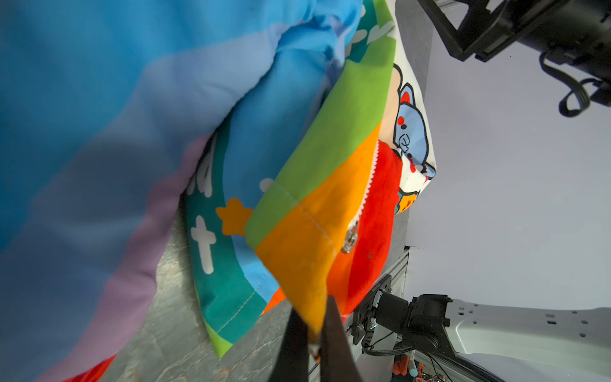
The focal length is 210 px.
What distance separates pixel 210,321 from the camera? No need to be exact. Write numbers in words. one hundred thirty-eight millimetres
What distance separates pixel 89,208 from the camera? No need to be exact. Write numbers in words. seventy-eight millimetres
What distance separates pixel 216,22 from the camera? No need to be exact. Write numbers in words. seventy millimetres
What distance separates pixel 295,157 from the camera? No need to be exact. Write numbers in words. eighty-nine millimetres
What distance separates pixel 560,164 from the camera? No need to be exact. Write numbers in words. five hundred twenty millimetres
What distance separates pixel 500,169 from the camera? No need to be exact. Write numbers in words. five hundred seventy-five millimetres
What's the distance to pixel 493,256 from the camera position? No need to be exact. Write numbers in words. five hundred ninety-three millimetres
